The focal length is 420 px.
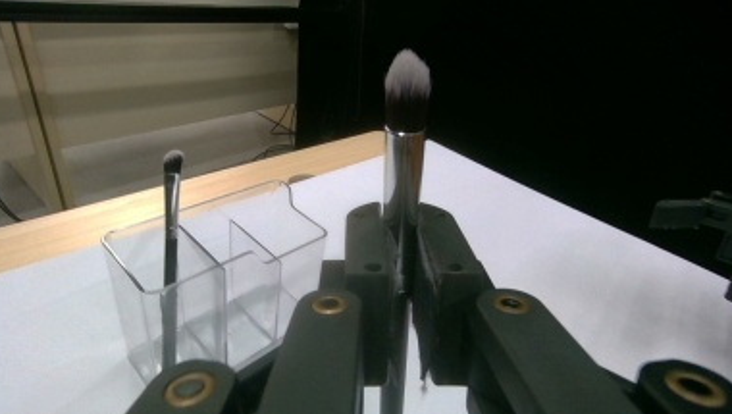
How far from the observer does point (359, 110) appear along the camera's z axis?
1.569 m

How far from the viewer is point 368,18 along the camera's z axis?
4.566 feet

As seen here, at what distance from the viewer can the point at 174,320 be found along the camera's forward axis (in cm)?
21.7

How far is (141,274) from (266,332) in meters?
0.091

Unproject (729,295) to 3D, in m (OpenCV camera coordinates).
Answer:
(0.231, 0.056, 0.269)

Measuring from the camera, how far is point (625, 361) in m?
0.355

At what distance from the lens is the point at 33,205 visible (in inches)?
54.01

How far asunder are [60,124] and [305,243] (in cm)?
135.3

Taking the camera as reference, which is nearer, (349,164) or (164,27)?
(349,164)

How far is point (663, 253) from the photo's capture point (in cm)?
51.8

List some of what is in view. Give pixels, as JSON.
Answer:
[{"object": "makeup brush", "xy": [405, 162]}]

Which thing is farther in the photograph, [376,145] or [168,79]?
[168,79]

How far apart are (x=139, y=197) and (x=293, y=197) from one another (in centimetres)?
17.5

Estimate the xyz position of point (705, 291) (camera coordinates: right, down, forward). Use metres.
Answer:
(0.375, 0.094, 0.465)

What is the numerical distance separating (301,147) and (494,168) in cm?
70.7

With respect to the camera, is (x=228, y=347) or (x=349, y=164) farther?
(x=349, y=164)

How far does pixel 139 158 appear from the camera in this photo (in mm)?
1692

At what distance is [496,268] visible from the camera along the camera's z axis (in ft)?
1.420
